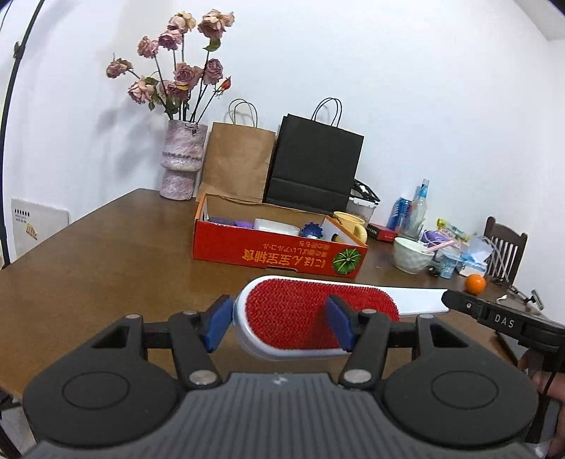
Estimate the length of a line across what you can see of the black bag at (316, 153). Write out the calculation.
True size ≈ 26.0 cm
Endpoints: (275, 144), (357, 163)
Apparent size = √((357 − 275)² + (163 − 144)²) = 84 px
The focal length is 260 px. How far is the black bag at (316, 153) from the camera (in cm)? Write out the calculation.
Distance from the camera = focal length × true size / apparent size = 260 × 26.0 / 84 = 80.5 cm
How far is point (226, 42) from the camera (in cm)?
70.6
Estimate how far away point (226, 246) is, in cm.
43.7
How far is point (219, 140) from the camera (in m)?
0.784
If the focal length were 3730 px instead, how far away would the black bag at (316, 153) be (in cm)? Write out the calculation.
Distance from the camera = focal length × true size / apparent size = 3730 × 26.0 / 84 = 1154.5 cm
